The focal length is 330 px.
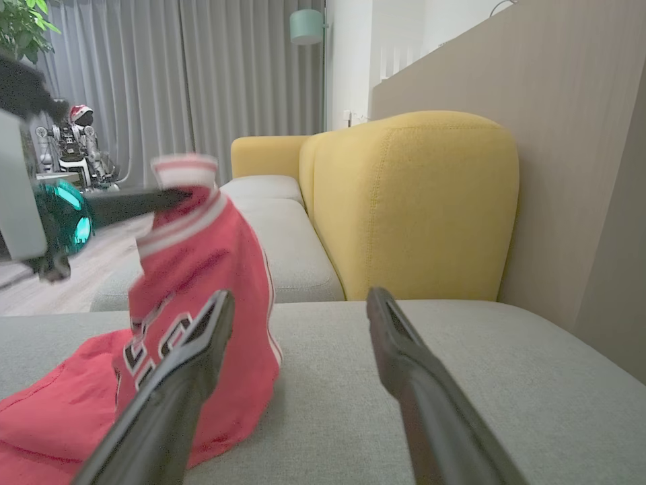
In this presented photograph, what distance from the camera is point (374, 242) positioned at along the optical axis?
26.19 inches

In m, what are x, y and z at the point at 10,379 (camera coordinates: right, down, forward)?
(-0.352, 0.153, 0.327)

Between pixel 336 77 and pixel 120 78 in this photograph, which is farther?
pixel 120 78

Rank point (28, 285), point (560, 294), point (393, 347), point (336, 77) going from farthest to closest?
point (336, 77)
point (28, 285)
point (560, 294)
point (393, 347)

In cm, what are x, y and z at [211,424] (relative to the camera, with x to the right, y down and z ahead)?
(-8.9, 14.5, 24.8)

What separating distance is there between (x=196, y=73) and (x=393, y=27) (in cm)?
247.9

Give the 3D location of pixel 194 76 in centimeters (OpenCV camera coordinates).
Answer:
(-134.0, -172.9, 349.1)

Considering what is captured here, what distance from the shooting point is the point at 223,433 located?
0.256 metres

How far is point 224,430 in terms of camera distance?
0.256 metres

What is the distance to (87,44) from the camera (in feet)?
10.788

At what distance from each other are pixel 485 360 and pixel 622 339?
35.9 cm

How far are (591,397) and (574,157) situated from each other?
0.390 meters

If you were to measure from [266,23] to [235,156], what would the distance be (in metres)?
1.550

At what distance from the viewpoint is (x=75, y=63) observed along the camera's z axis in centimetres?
332.2

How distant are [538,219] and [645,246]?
158mm

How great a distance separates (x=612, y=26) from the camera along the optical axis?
50.3 cm

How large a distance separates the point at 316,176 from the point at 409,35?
0.929 meters

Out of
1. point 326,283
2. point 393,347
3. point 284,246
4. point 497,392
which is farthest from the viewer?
point 284,246

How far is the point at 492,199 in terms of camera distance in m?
0.652

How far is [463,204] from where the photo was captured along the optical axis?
0.647 m

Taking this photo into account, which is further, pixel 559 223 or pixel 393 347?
pixel 559 223

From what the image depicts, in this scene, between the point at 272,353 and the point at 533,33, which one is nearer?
the point at 272,353

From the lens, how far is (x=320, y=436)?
0.281 meters
